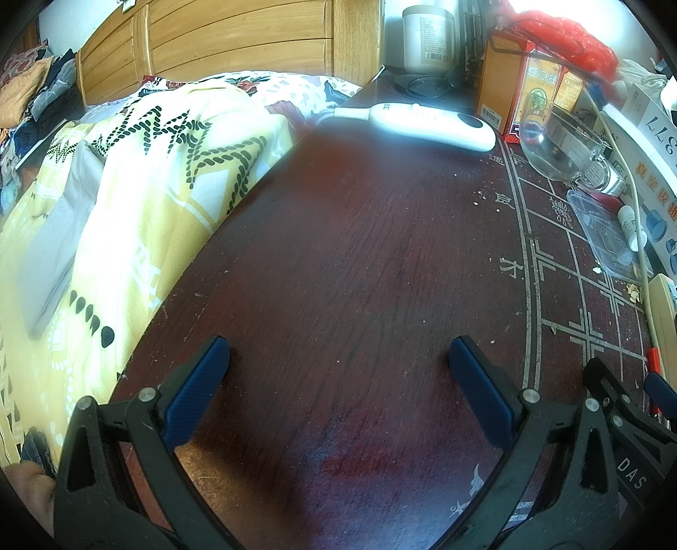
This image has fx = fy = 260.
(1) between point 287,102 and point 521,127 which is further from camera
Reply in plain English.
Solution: The farther one is point 287,102.
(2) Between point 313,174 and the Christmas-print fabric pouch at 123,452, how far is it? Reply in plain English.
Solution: I can't see the Christmas-print fabric pouch here.
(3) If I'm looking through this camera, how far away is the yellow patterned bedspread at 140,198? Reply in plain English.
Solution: I'd say 147 mm.
